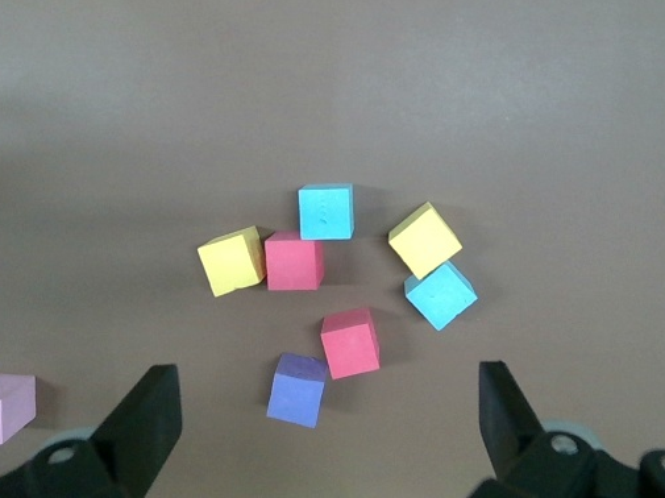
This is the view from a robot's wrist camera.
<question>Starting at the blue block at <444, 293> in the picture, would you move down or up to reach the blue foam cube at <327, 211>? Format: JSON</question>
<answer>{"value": "up"}</answer>
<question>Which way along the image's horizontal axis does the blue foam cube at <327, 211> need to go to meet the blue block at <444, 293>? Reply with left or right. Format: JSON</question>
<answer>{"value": "right"}</answer>
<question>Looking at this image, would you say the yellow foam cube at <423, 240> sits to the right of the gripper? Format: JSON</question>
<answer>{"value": true}</answer>
